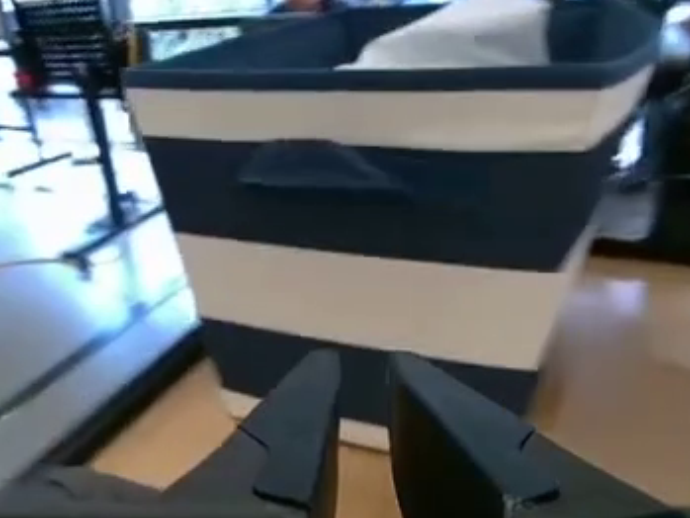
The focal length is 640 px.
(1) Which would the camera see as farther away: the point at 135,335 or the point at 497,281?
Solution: The point at 135,335
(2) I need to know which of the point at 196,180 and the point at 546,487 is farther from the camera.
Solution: The point at 196,180
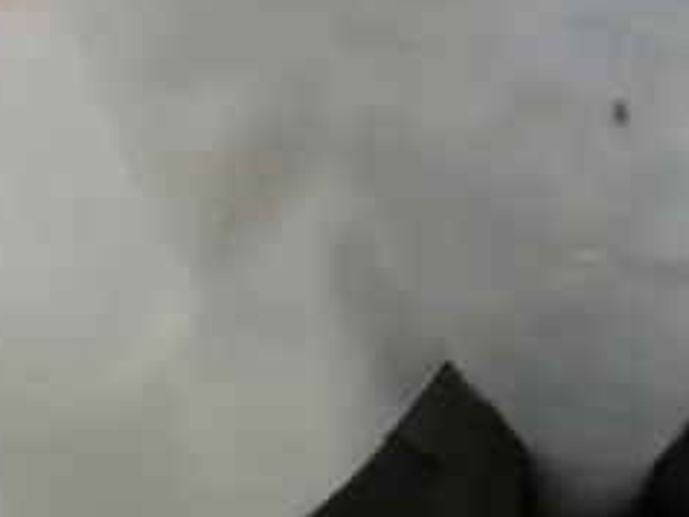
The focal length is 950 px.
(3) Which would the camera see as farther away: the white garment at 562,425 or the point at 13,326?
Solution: The point at 13,326
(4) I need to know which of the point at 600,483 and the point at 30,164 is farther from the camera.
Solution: The point at 30,164
